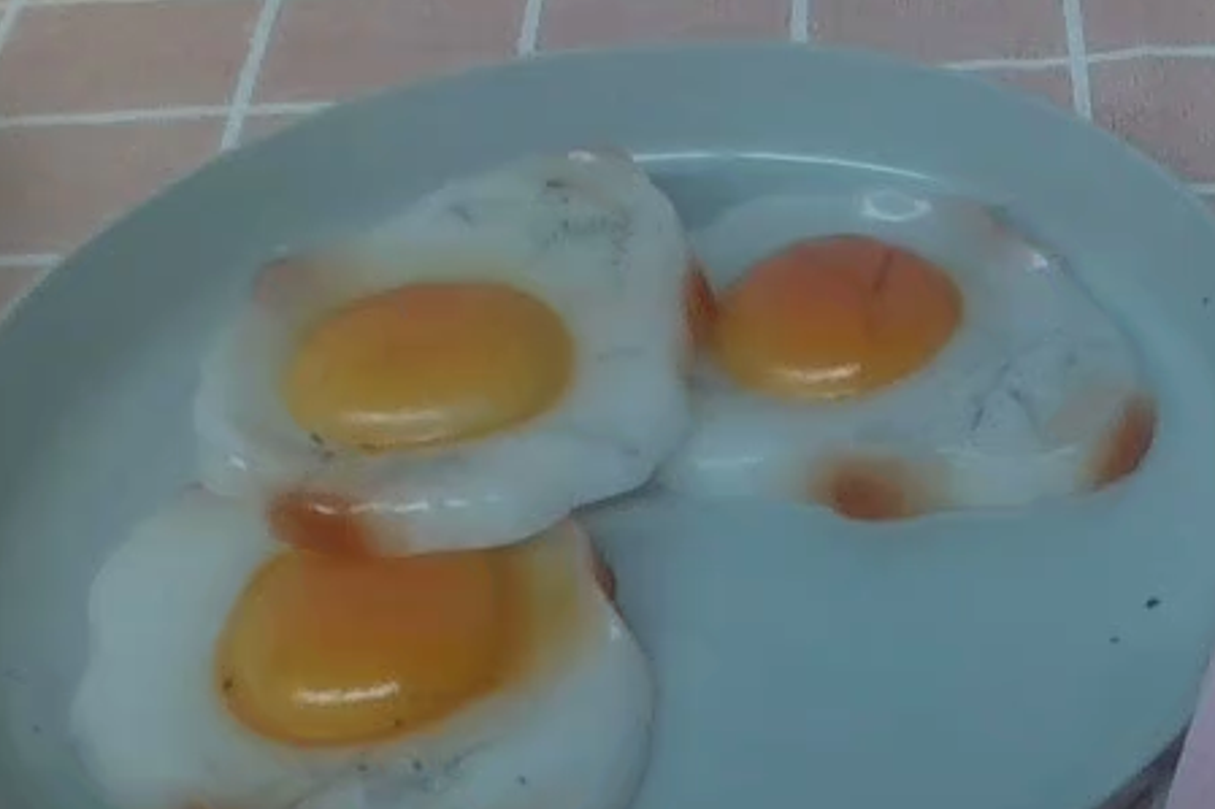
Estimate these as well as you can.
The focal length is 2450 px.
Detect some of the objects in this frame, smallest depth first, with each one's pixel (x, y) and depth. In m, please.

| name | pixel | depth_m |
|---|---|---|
| fried egg | [501, 355] | 0.340 |
| fried egg | [888, 353] | 0.346 |

